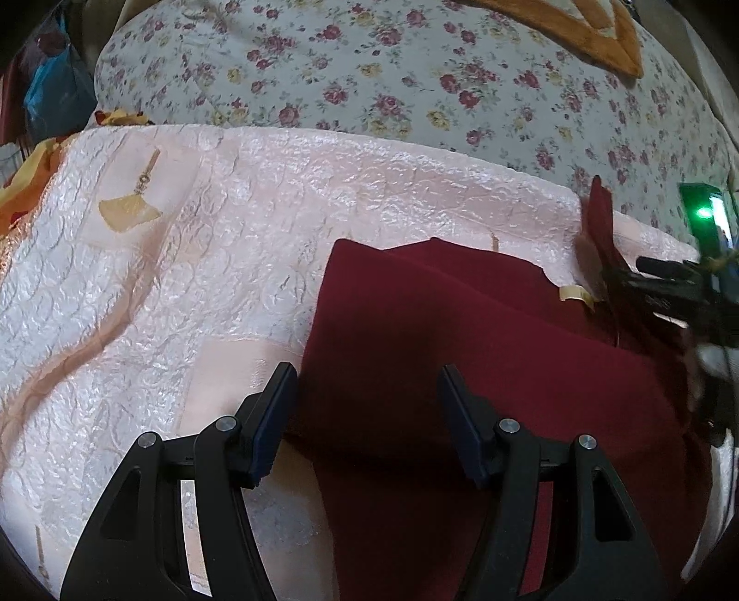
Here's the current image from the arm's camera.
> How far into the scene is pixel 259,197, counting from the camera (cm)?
25.3 cm.
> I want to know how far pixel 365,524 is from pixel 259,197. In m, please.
0.276 m.
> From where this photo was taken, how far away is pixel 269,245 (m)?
0.225 m.
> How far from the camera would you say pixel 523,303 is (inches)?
8.0 in.
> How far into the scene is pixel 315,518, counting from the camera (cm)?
10.0 cm.
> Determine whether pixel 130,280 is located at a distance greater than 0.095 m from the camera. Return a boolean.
True
